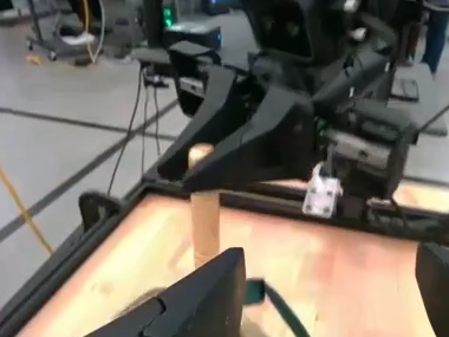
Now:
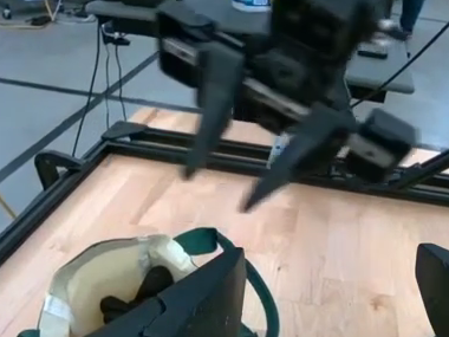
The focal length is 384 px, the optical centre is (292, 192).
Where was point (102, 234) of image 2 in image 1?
[141, 276]
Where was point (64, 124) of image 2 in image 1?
[100, 158]
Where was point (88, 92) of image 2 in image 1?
[126, 130]
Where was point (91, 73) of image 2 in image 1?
[130, 113]
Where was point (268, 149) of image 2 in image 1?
[303, 193]
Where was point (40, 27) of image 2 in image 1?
[82, 68]
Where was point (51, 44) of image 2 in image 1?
[90, 83]
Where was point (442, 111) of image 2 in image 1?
out of view
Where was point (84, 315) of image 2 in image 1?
out of view
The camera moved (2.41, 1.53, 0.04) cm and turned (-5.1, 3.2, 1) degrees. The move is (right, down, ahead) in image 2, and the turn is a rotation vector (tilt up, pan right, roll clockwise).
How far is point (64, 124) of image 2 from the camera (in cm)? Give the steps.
Same point in image 1: (100, 158)
Lens distortion: small
With the camera's turn undone = (100, 158) rotated by (5.1, -3.2, -1) degrees = (69, 125)
Parallax in x = 69 - 64 = 5 px, too small to triangulate
Depth: about 227.4 cm
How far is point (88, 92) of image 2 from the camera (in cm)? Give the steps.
Same point in image 1: (126, 130)
Lens distortion: small
With the camera's turn undone = (126, 130) rotated by (5.1, -3.2, -1) degrees = (95, 95)
Parallax in x = 95 - 88 = 7 px, too small to triangulate
Depth: about 259.4 cm
